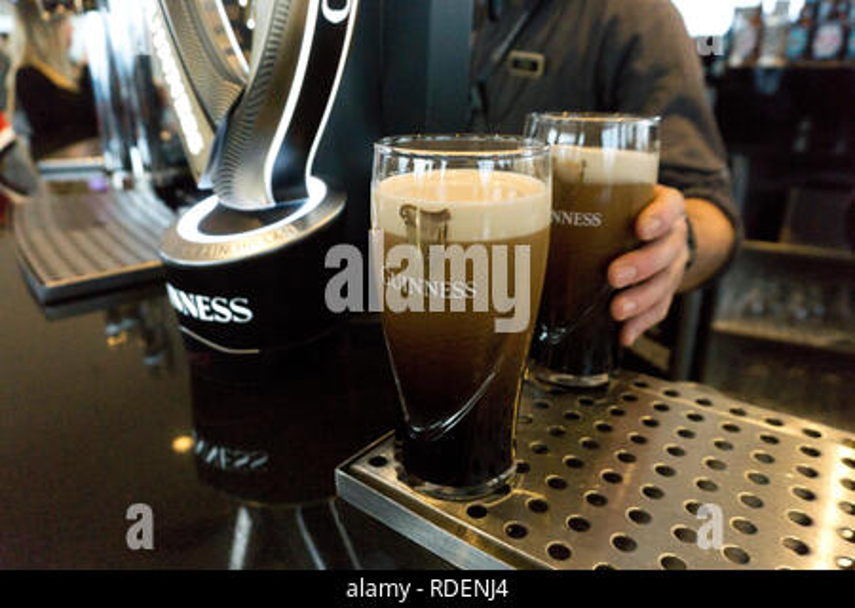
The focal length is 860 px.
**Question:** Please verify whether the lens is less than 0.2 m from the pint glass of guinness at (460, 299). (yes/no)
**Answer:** no

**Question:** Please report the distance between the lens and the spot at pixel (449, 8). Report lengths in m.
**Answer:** Around 0.498 m.

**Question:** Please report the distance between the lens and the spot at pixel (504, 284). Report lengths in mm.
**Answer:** About 383 mm from the camera.

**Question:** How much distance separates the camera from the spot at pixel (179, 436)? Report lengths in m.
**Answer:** 0.462 m.

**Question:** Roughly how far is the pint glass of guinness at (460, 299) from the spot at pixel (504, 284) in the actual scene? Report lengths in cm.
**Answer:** roughly 2.1 cm

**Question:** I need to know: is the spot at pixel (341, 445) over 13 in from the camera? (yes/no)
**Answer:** yes

